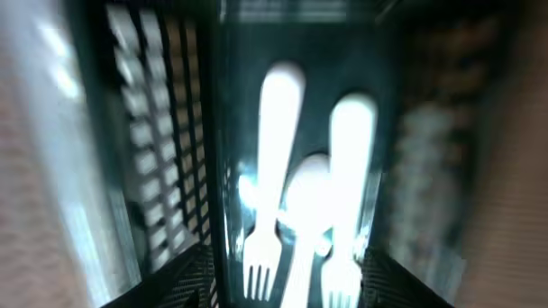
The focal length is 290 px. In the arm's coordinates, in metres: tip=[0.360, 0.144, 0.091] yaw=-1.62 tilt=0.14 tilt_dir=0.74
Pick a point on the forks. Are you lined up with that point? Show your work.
Forks: at (261, 180)
Where the gripper would land: (301, 167)
Offset right in the picture ≈ -0.025 m
Offset up in the picture ≈ -0.009 m
Picture right, in the arm's axes = (cos(yaw), sin(yaw)) = (cos(-1.62), sin(-1.62)) = (-0.049, -0.999)
Picture up, in the arm's axes = (-sin(yaw), cos(yaw)) = (0.999, -0.049)
Move = offset right × picture right + offset up × picture up = -0.025 × (-0.049, -0.999) + (-0.009) × (0.999, -0.049) = (-0.008, 0.025) m
Goal = tip + move = (0.360, 0.144) + (-0.008, 0.025) = (0.352, 0.169) m
Distance to move = √((-0.008)² + 0.025²) = 0.026 m
Lined up (within 0.02 m)? 0.026 ≥ 0.02, so no
